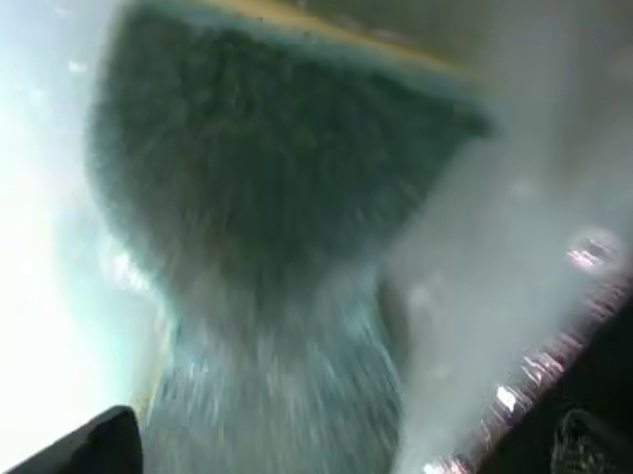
Prompt: Please report the distance between the lens and pixel (584,36).
Response: 10.7 cm

Prompt: Camera distance of pixel (485,295)?
Response: 13.2 cm

Prompt: how far is it pixel (19,174) to pixel (418,282)
Response: 9.1 cm

Prompt: What depth would a depth sensor at the camera report for pixel (174,345)?
Response: 11.5 cm

Prompt: What's the range from the camera to pixel (418,282)?
Response: 13.1 cm

Prompt: Compute the depth of pixel (19,174) in camera coordinates.
Response: 12.2 cm

Prompt: please estimate depth for pixel (420,430)
Response: 15.1 cm

Prompt: What's the camera's distance to pixel (565,346)?
Response: 13.7 cm

